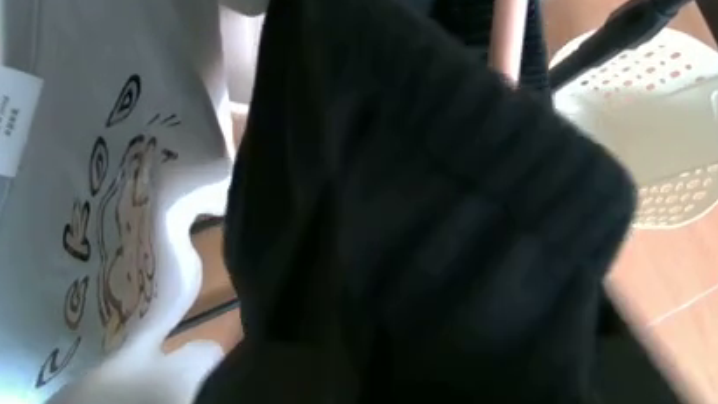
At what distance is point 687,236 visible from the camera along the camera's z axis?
1390 millimetres

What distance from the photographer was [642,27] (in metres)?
0.412

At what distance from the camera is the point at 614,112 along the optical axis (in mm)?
1174

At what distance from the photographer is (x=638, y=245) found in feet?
4.456

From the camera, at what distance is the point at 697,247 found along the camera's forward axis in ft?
4.576

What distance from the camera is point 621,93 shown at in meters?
1.149

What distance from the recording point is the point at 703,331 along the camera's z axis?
53.16 inches
